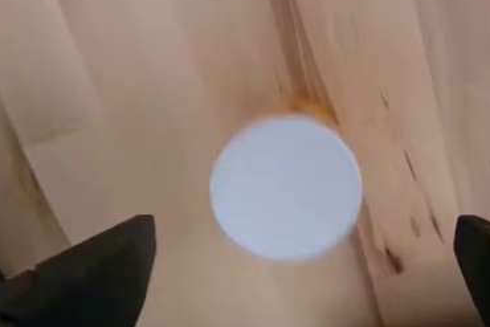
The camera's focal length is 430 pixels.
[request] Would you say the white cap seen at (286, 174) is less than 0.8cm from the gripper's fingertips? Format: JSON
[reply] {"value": false}
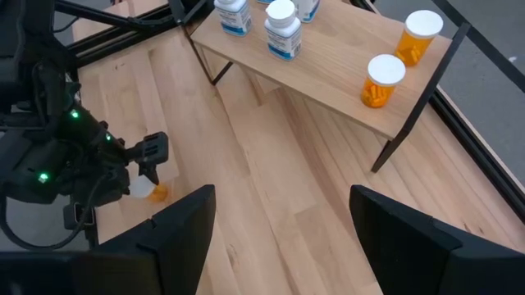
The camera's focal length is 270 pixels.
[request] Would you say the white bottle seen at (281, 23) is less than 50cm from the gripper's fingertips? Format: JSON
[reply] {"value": true}
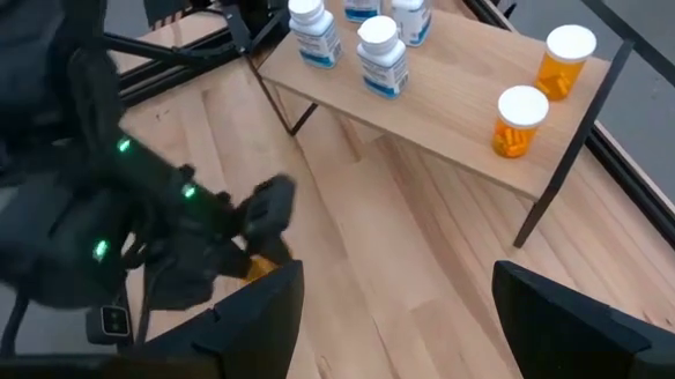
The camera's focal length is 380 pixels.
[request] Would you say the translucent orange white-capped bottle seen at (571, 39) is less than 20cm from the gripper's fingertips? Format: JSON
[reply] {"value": false}
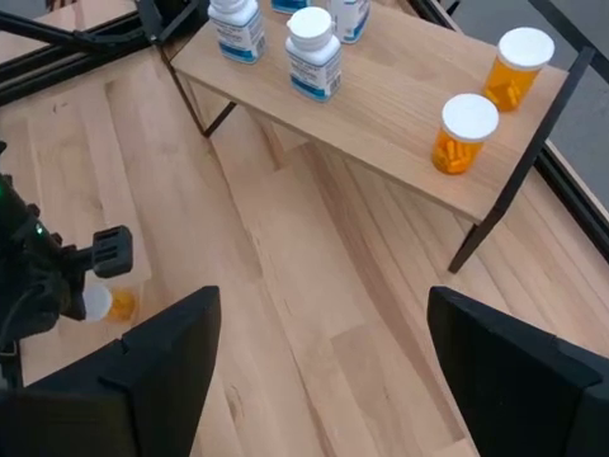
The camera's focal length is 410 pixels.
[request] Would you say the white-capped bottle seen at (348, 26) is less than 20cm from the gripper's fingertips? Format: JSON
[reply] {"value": false}
